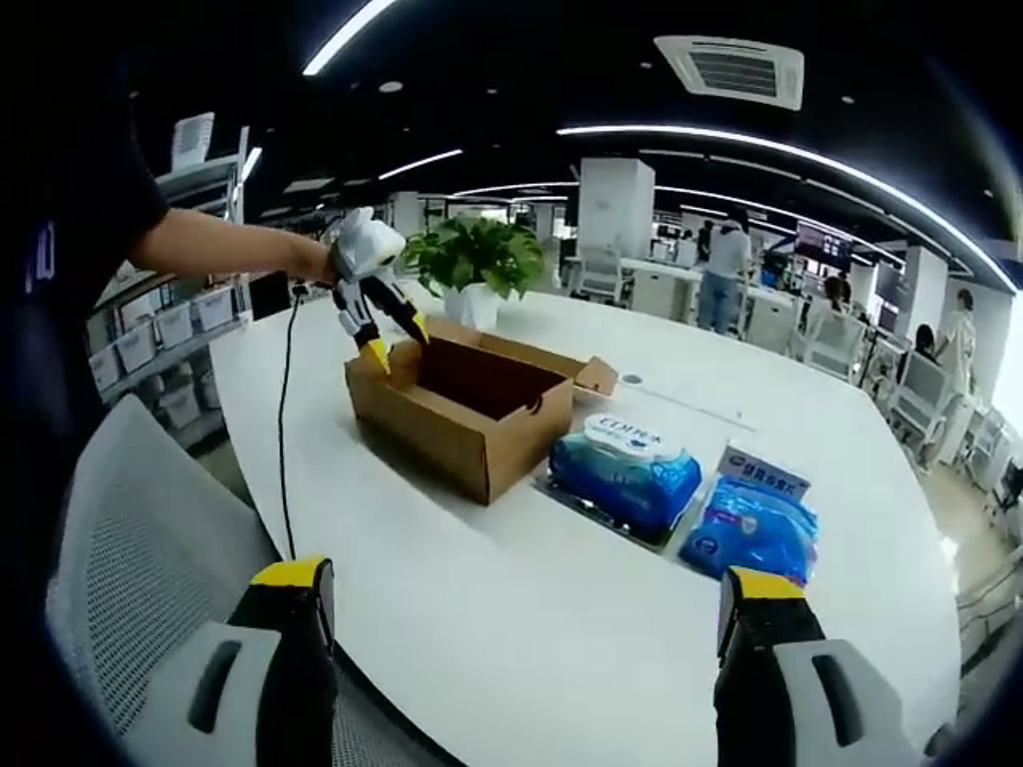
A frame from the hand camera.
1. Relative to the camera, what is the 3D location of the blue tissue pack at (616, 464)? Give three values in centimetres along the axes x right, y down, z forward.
(8.3, 5.0, 31.2)
